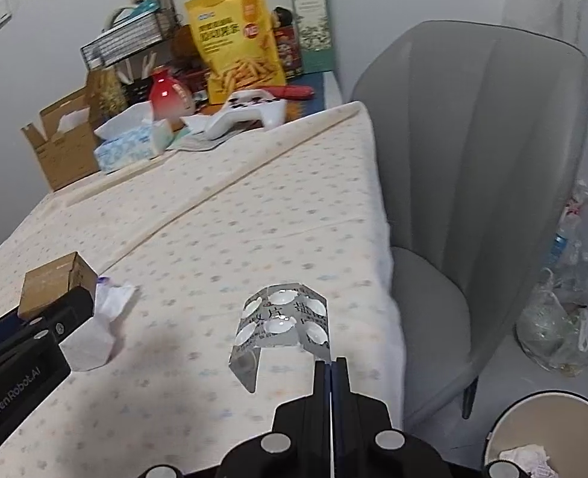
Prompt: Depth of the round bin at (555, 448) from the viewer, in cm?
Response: 49.0

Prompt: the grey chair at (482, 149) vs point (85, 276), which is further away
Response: grey chair at (482, 149)

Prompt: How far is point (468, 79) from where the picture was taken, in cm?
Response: 53.0

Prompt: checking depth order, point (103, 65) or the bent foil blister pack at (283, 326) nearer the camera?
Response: bent foil blister pack at (283, 326)

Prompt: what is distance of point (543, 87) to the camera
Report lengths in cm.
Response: 37.9

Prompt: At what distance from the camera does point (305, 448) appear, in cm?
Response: 7.7

